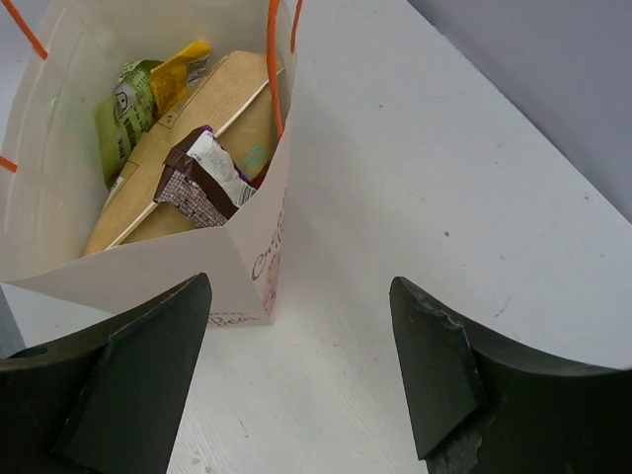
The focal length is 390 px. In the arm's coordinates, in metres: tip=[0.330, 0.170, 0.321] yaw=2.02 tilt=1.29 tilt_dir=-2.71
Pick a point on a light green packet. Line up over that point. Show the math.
Light green packet: at (123, 116)
Spot straight below the gripper: (294, 364)
Error right in the image ≈ -0.130 m
Error up in the image ≈ 0.150 m
Image right, in the arm's axes = (cos(yaw), sin(yaw)) = (cos(2.02), sin(2.02)) = (-0.434, 0.901)
Image up, in the arm's axes = (-sin(yaw), cos(yaw)) = (-0.901, -0.434)
Move = error right * image right + error up * image up = -0.130 * (-0.434, 0.901) + 0.150 * (-0.901, -0.434) = (-0.079, -0.182) m
Target = tip + move = (0.330, 0.170) + (-0.079, -0.182) = (0.251, -0.012) m
Distance to move = sqrt((-0.079)^2 + (-0.182)^2) = 0.198 m
Lined up before moving (within 0.02 m)? 0.198 >= 0.02, so no
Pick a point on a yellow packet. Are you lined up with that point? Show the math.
Yellow packet: at (176, 76)
Spot straight below the gripper: (294, 364)
Error right in the image ≈ -0.100 m
Error up in the image ≈ 0.197 m
Image right, in the arm's axes = (cos(yaw), sin(yaw)) = (cos(2.02), sin(2.02)) = (-0.434, 0.901)
Image up, in the arm's axes = (-sin(yaw), cos(yaw)) = (-0.901, -0.434)
Move = error right * image right + error up * image up = -0.100 * (-0.434, 0.901) + 0.197 * (-0.901, -0.434) = (-0.134, -0.176) m
Target = tip + move = (0.330, 0.170) + (-0.134, -0.176) = (0.196, -0.006) m
Distance to move = sqrt((-0.134)^2 + (-0.176)^2) = 0.221 m
Lined up (within 0.02 m)? 0.221 >= 0.02, so no
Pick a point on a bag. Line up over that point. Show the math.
Bag: at (53, 193)
Spot straight below the gripper: (294, 364)
Error right in the image ≈ -0.150 m
Error up in the image ≈ 0.075 m
Image right, in the arm's axes = (cos(yaw), sin(yaw)) = (cos(2.02), sin(2.02)) = (-0.434, 0.901)
Image up, in the arm's axes = (-sin(yaw), cos(yaw)) = (-0.901, -0.434)
Move = error right * image right + error up * image up = -0.150 * (-0.434, 0.901) + 0.075 * (-0.901, -0.434) = (-0.002, -0.168) m
Target = tip + move = (0.330, 0.170) + (-0.002, -0.168) = (0.328, 0.002) m
Distance to move = sqrt((-0.002)^2 + (-0.168)^2) = 0.168 m
Lined up before moving (within 0.02 m)? 0.168 >= 0.02, so no
